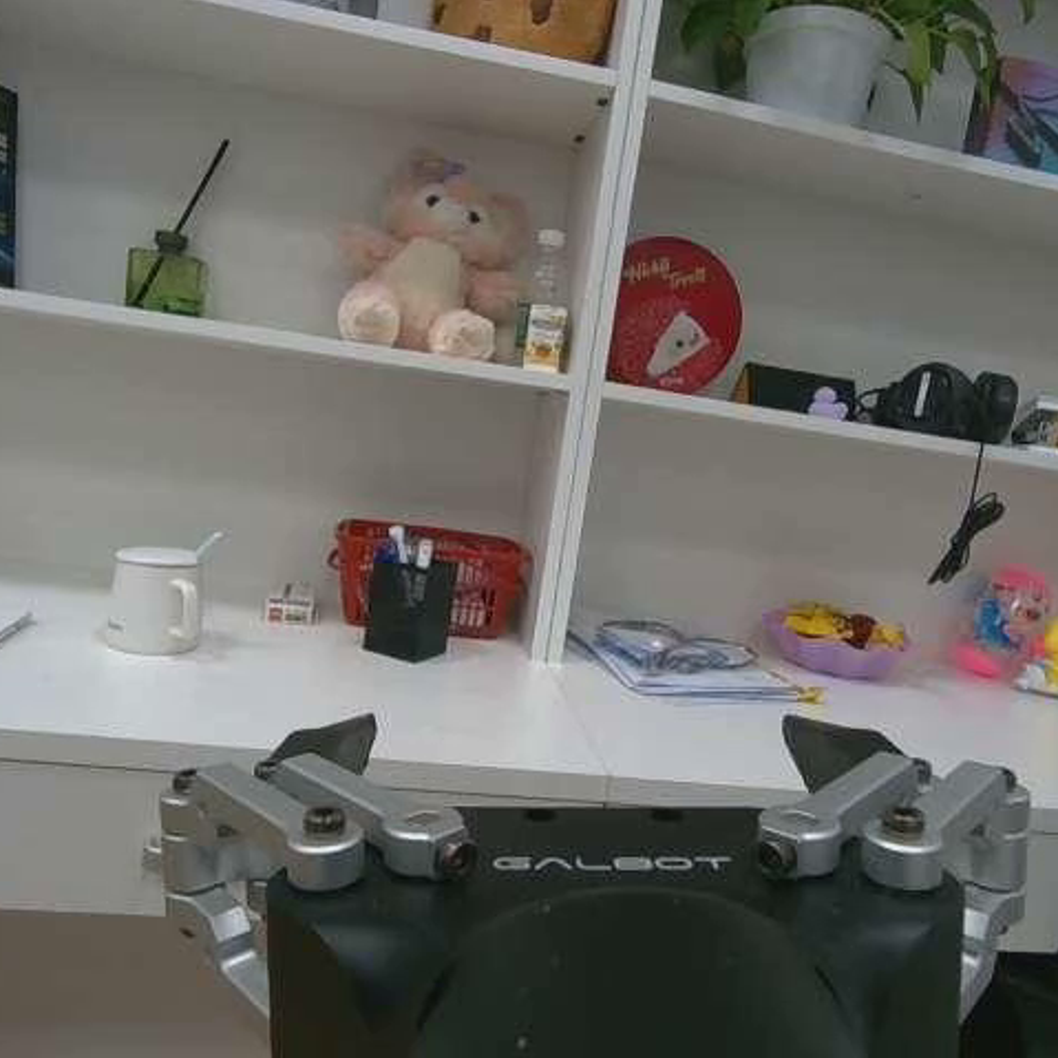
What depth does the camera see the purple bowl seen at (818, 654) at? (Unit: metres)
Roughly 1.189m.
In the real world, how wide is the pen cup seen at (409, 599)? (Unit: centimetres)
Roughly 9.1cm.
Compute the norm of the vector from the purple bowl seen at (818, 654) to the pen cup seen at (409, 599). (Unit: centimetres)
Roughly 57.7cm.
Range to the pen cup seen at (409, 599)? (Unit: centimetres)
Roughly 97.8cm.
